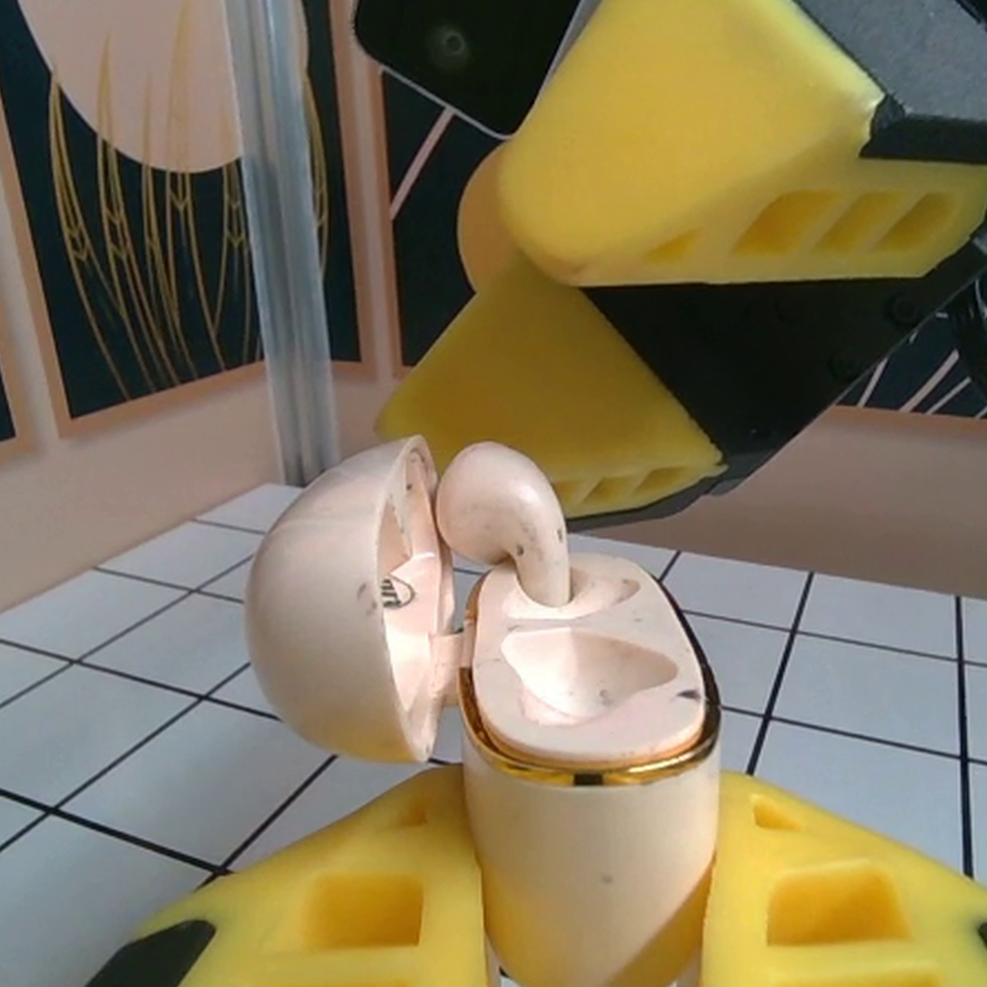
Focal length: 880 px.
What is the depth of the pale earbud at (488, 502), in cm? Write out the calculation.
Real size ~ 1.5 cm
Endpoints: (446, 475), (566, 551)
Apparent size = sqrt((566 - 446)**2 + (551 - 475)**2) = 142 px
Distance = focal length * real size / apparent size = 880 * 1.5 / 142 = 9.3 cm
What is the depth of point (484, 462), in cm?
9.2
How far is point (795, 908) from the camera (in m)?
0.074
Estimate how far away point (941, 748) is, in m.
0.455
